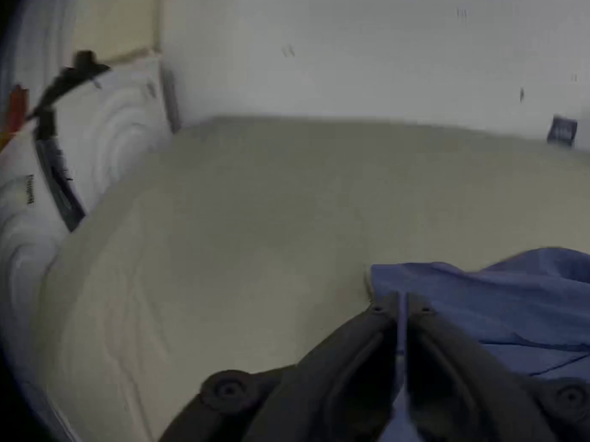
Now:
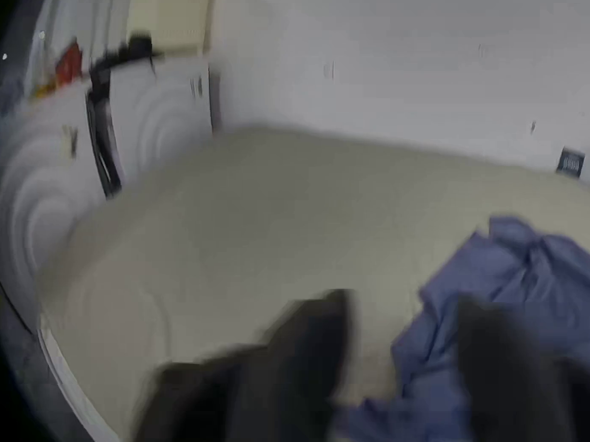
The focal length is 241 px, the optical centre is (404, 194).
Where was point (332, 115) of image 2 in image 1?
[294, 96]
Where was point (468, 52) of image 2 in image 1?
[445, 12]
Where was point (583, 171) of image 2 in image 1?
[576, 139]
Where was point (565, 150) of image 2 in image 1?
[556, 118]
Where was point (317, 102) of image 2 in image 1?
[277, 84]
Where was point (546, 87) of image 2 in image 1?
[536, 50]
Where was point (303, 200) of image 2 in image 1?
[259, 214]
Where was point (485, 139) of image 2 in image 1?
[469, 109]
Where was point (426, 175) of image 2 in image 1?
[403, 159]
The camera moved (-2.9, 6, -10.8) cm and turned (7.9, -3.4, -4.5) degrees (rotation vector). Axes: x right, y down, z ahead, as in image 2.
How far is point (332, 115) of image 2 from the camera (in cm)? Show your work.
Same point in image 1: (294, 96)
Lens distortion: too large to triangulate
Depth ≈ 103.2 cm
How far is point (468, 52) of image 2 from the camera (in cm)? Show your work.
Same point in image 1: (445, 12)
Lens distortion: too large to triangulate
Depth ≈ 90.2 cm
